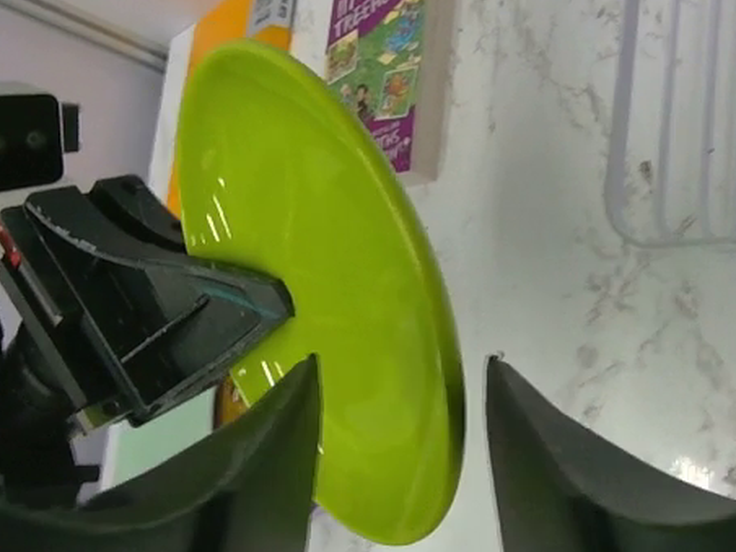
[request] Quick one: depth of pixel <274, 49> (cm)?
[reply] Looks like 16 centimeters.
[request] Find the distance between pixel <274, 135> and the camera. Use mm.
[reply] 191 millimeters.
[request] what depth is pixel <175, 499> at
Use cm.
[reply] That's 7 centimeters.
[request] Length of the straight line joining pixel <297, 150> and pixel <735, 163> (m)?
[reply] ~0.24 meters
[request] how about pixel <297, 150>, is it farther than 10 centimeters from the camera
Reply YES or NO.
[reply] YES
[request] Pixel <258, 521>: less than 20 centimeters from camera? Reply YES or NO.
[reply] YES
